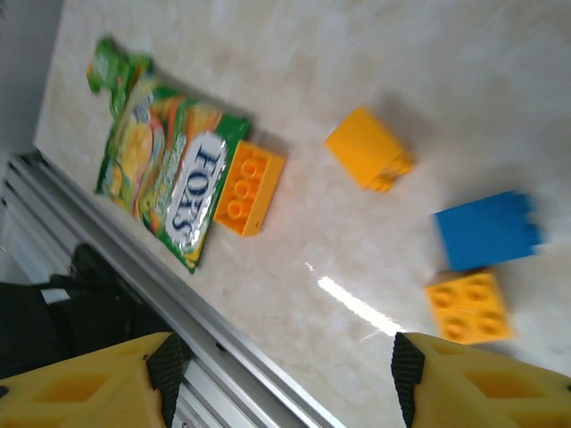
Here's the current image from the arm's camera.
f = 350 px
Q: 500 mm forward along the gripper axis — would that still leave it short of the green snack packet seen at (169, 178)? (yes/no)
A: No.
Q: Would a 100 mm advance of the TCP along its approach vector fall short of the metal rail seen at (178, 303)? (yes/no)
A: Yes.
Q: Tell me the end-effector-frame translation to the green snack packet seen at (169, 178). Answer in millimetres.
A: 96 left, 26 down and 210 forward
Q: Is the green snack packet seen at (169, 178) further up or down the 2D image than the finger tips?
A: Up.
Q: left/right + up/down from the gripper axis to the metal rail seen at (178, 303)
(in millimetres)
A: 104 left and 152 down
